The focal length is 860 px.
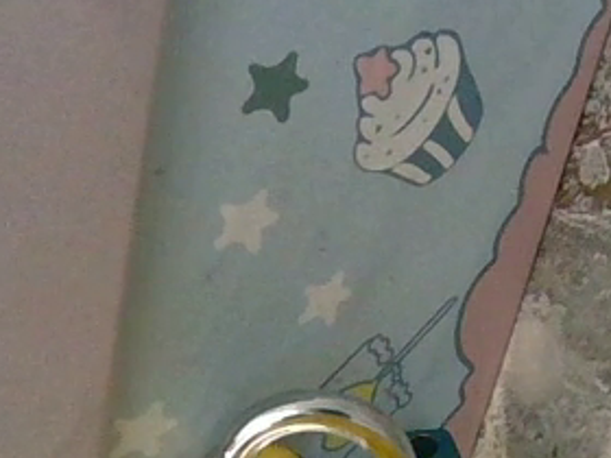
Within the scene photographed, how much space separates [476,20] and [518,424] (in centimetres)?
6.0

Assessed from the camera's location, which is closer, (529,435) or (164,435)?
(164,435)

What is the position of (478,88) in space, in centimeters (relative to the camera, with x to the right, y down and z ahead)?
(1.9, -1.5, 9.1)

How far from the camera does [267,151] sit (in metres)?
0.079

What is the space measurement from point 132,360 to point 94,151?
0.021 m

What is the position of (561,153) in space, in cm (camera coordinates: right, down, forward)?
(3.3, -1.0, 10.7)

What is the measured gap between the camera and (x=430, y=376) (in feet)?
0.356

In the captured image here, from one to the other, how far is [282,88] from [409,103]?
0.051ft

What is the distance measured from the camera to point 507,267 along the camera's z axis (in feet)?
0.362

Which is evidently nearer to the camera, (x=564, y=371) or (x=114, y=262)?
(x=114, y=262)

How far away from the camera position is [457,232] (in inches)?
3.89

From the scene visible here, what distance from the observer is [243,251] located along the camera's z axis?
0.269 feet

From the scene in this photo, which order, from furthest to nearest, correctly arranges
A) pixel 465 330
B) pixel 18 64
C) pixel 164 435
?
pixel 465 330
pixel 164 435
pixel 18 64

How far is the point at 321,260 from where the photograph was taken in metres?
0.088

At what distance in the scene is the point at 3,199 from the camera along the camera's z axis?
0.065m

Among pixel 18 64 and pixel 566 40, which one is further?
pixel 566 40

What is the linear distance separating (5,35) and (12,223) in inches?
0.56

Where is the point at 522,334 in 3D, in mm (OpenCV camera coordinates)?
(31, 15, 117)

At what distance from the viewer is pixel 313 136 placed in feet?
0.268

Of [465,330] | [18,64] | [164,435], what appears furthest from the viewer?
[465,330]

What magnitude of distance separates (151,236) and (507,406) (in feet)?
0.217

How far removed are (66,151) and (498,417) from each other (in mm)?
79

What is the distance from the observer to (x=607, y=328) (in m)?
0.105
